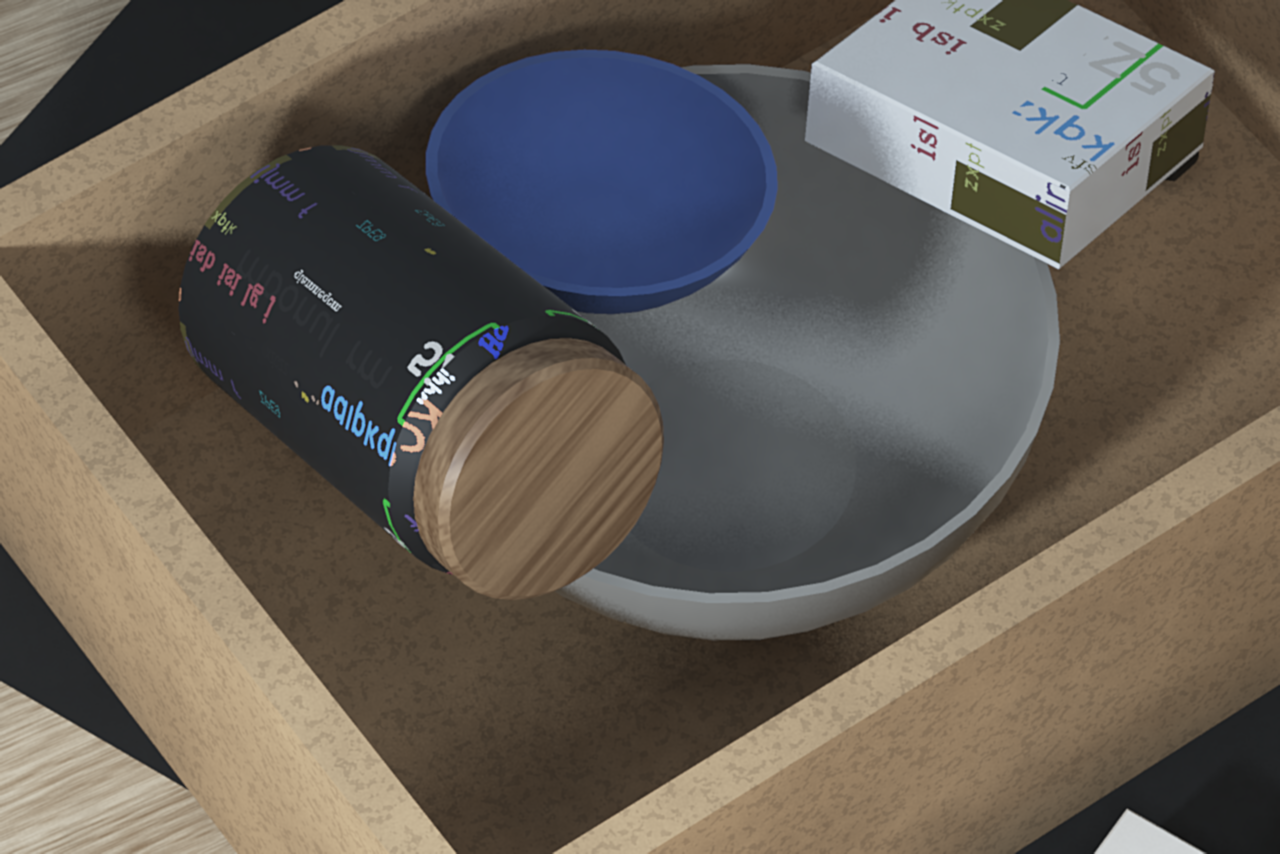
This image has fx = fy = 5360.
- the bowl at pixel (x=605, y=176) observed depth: 4.8 ft
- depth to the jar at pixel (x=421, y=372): 4.3 ft
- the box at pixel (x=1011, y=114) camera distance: 4.7 ft
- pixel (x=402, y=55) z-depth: 4.7 ft
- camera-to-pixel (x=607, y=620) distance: 4.8 ft
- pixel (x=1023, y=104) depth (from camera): 4.7 ft
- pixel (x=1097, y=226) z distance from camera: 4.7 ft
